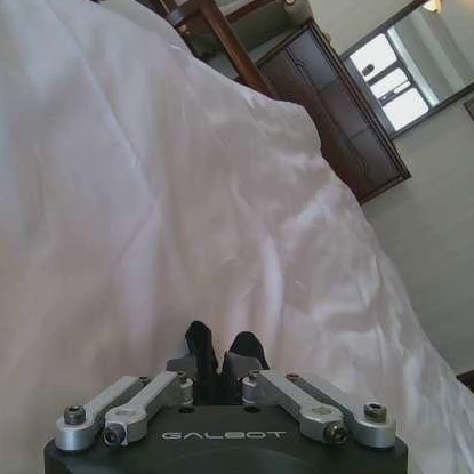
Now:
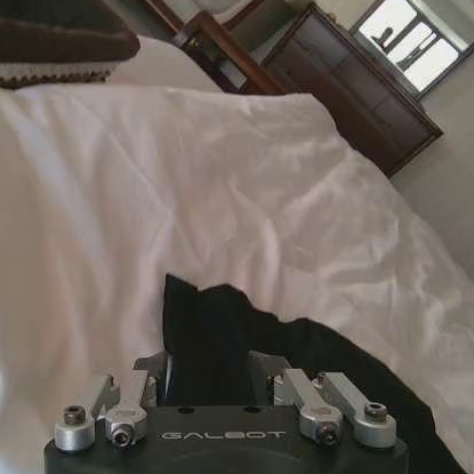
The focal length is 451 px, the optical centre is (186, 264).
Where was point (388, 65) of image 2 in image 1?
[371, 99]
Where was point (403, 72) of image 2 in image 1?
[382, 109]
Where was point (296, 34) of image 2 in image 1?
[289, 47]
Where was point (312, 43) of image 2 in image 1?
[303, 60]
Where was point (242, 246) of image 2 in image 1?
[243, 271]
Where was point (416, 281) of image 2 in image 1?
[393, 331]
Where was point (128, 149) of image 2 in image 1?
[110, 95]
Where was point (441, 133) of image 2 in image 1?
[409, 175]
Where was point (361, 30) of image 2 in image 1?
[351, 58]
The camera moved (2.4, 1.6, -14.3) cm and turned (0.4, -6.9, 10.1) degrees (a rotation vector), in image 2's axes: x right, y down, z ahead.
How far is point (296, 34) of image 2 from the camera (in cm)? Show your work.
Same point in image 1: (289, 47)
Lens distortion: small
Without the rotation = (289, 47) rotated by (-0.4, 6.9, -10.1) degrees = (306, 24)
Shift in x = 306 − 296 = 10 px
Pixels from centre = 306 − 186 = 120 px
Depth = (focal length × move right − pixels from centre × move ahead) / shift = (451 × 2.4 − 120 × (-14.3)) / 10 = (1082.4 − (-1716)) / 10 = 2798.4 / 10 = 279.8 cm
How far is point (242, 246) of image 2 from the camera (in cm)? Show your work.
Same point in image 1: (243, 271)
Lens distortion: small
Without the rotation = (243, 271) rotated by (-0.4, 6.9, -10.1) degrees = (300, 259)
Shift in x = 300 − 242 = 58 px
Pixels from centre = 300 − 186 = 114 px
Depth = (focal length × move right − pixels from centre × move ahead) / shift = (451 × 2.4 − 114 × (-14.3)) / 58 = (1082.4 − (-1630.2)) / 58 = 2712.6 / 58 = 46.8 cm
